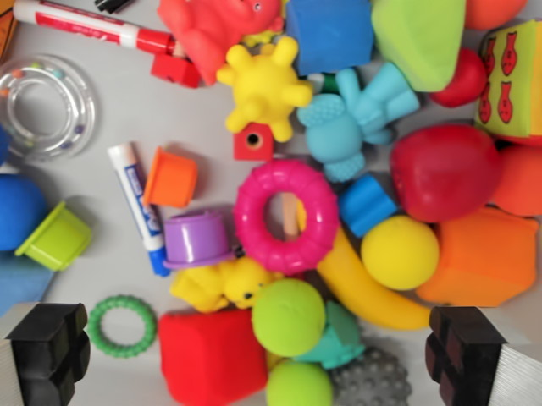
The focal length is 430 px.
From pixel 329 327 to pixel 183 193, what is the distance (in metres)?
0.161

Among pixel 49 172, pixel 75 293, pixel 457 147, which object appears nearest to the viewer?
pixel 457 147

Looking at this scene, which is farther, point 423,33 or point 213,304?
point 213,304

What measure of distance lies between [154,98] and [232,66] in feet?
0.300

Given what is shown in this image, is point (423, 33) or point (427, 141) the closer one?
point (423, 33)

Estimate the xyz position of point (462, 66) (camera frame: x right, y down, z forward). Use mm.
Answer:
(135, -101, 316)

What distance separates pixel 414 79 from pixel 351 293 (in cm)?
17.9

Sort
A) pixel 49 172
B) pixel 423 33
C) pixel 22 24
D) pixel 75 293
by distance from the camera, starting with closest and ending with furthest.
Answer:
pixel 423 33 → pixel 22 24 → pixel 49 172 → pixel 75 293

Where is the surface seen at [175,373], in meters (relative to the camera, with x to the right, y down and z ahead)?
(-0.091, 0.151, 0.384)

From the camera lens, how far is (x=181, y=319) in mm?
386

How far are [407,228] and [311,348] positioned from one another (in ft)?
0.401

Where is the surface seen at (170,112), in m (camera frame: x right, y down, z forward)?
(-0.089, -0.077, 0.360)

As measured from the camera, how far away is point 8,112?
1.175 ft

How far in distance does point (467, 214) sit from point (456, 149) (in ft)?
0.186

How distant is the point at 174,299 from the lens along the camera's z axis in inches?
15.99

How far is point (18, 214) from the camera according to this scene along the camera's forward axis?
1.095 feet

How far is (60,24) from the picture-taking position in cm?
33.2

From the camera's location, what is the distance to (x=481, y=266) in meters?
0.349

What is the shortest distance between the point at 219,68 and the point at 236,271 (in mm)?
166

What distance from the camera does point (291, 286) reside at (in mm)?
342

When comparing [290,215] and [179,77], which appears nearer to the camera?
[179,77]

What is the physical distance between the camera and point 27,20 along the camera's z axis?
0.334 meters

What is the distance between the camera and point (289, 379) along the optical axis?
38.5 cm
